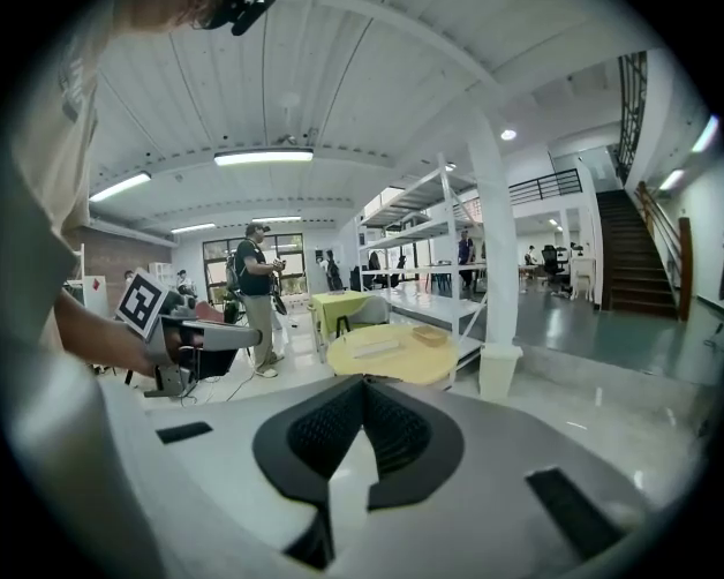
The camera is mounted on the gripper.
1. Depth comparison between the surface at (383, 178) and the surface at (483, 366): which is farther?
I'd go with the surface at (383, 178).
2. What distance separates the surface at (507, 324) from the camera, in m?
The depth is 1.33m.
3. Along the viewing direction, how far away is the white bin, in m?
Its depth is about 1.07m.
